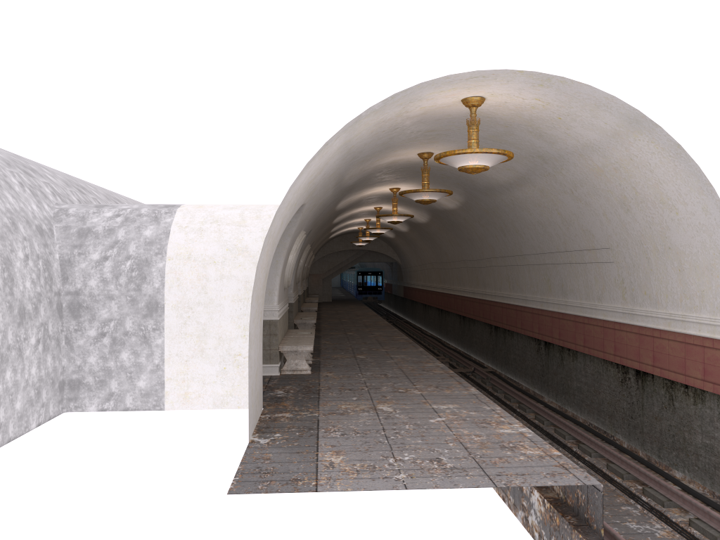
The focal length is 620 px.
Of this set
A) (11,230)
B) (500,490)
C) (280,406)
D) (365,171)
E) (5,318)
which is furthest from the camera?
(365,171)

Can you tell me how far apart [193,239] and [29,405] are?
9.24 ft

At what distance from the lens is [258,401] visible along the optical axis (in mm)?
7646

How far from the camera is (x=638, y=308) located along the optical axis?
9.48 meters

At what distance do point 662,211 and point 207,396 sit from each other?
21.1 ft

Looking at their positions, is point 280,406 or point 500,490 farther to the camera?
point 280,406

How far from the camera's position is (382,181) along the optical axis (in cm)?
1485

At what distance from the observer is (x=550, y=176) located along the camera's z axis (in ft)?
33.8

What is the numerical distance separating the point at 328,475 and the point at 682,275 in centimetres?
555

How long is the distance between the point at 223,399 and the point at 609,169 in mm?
6108

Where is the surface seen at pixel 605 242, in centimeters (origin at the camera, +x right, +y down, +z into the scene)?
(398, -44, 1011)

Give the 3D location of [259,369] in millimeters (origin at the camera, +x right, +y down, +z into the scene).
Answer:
(-1254, 1236, 7747)

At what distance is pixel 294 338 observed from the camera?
1225 cm

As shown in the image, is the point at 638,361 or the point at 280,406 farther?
the point at 638,361

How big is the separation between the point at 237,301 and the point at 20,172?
3634 mm

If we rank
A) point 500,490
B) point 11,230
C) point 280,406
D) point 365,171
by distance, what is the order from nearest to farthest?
point 11,230 → point 500,490 → point 280,406 → point 365,171

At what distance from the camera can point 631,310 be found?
965 centimetres

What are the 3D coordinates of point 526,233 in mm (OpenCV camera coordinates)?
(3594, -798, 13475)

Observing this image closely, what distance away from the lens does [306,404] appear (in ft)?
27.9

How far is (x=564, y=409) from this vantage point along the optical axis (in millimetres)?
12520

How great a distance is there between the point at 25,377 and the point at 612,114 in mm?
7395

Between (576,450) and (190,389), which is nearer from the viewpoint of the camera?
(190,389)

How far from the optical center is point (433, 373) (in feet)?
36.2
